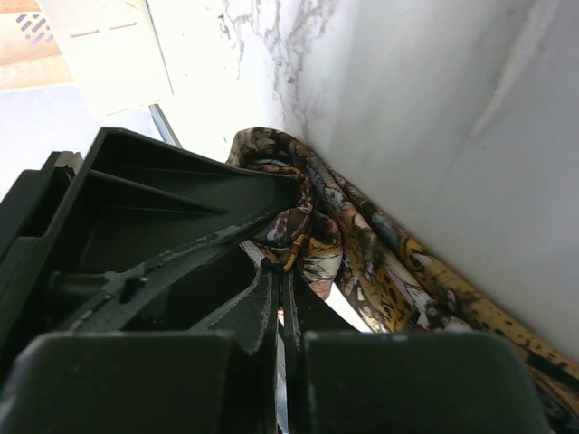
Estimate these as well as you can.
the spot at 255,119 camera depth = 7.6 in
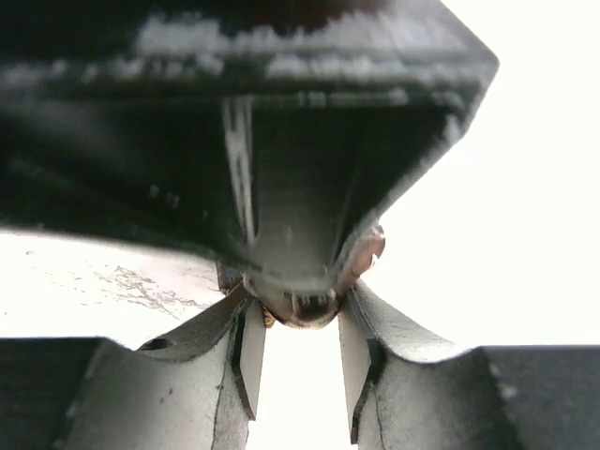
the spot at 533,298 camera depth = 7.1 in
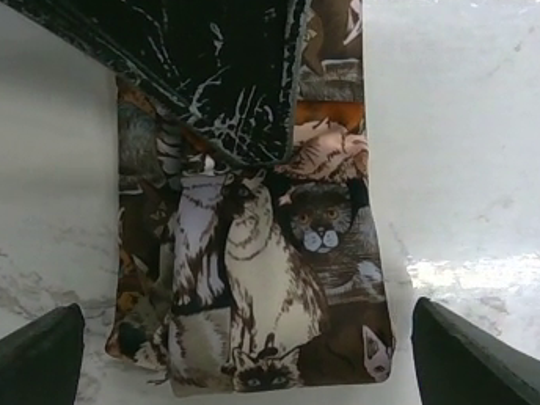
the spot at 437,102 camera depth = 5.9 in
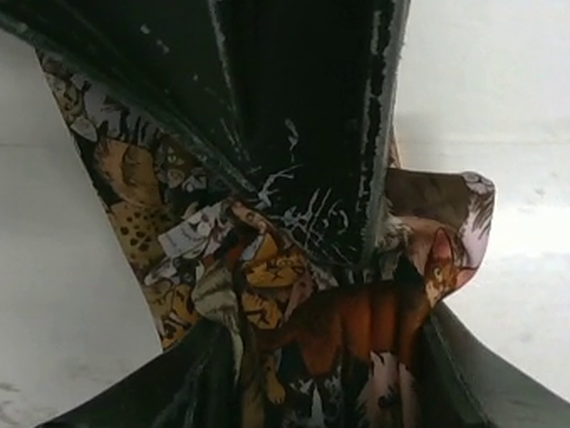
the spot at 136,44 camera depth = 4.0 in
